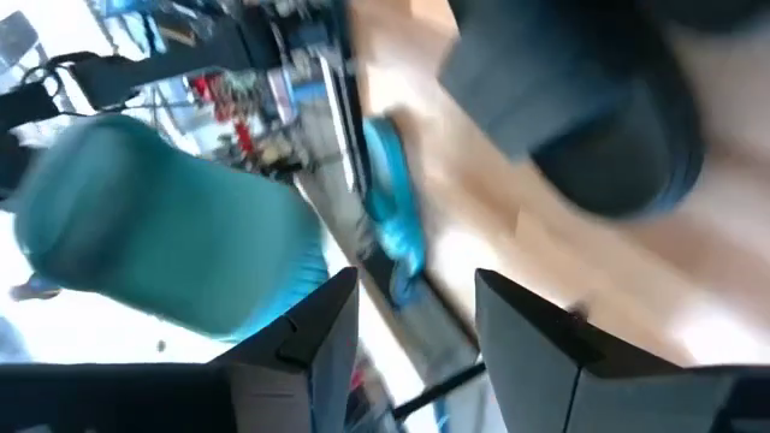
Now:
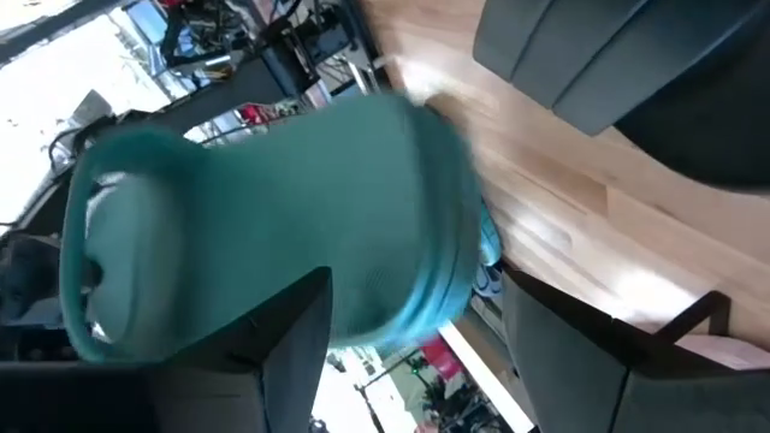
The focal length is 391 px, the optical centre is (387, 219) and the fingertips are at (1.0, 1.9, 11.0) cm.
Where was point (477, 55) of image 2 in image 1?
[443, 82]
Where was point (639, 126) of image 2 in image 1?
[551, 163]
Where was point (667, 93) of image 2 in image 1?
[573, 141]
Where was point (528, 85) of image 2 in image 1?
[475, 112]
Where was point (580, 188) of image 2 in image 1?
[499, 209]
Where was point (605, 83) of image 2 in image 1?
[526, 120]
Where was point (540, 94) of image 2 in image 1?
[481, 119]
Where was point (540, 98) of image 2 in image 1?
[480, 122]
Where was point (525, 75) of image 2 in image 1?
[473, 103]
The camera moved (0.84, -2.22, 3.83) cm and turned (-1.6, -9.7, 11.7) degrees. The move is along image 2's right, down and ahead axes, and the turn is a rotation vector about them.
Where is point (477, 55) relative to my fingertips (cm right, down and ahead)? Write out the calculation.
Same point in image 1: (443, 82)
Lens distortion: small
Corrected for the turn = (443, 82) rotated by (1.6, 9.7, -11.7) degrees = (481, 49)
Disparity in y = 49 - 55 = -6 px, too small to triangulate
Estimated depth ≈ 19.6 cm
Right of the camera = (x - centre x) · depth / focal length = (477 - 387) · 19.6 / 391 = 4.5 cm
Down from the camera = (y - centre y) · depth / focal length = (55 - 219) · 19.6 / 391 = -8.2 cm
From the fingertips = (right, down, depth) - fingertips = (4.5, -8.2, 19.6) - (1.0, 1.9, 11.0) = (3.5, -10.1, 8.6) cm
Would the fingertips close on that exact spot? no
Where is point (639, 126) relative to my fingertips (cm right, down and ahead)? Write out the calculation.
Same point in image 1: (551, 163)
Lens distortion: small
Corrected for the turn = (551, 163) rotated by (1.6, 9.7, -11.7) degrees = (618, 104)
Disparity in y = 104 - 126 = -22 px
Pixels from centre = 104 - 219 = -115 px
Depth = (focal length · move down - pixels from centre · move ahead) / disparity = (391 · (-2.22) - (-115) · 3.83) / (-22) = (-868.02 - (-440.45)) / (-22) = -427.57 / (-22) = 19.4 cm
Right of the camera = (x - centre x) · depth / focal length = (639 - 387) · 19.4 / 391 = 12.5 cm
Down from the camera = (y - centre y) · depth / focal length = (126 - 219) · 19.4 / 391 = -4.6 cm
From the fingertips = (right, down, depth) - fingertips = (12.5, -4.6, 19.4) - (1.0, 1.9, 11.0) = (11.5, -6.5, 8.4) cm
Would the fingertips close on that exact spot? no
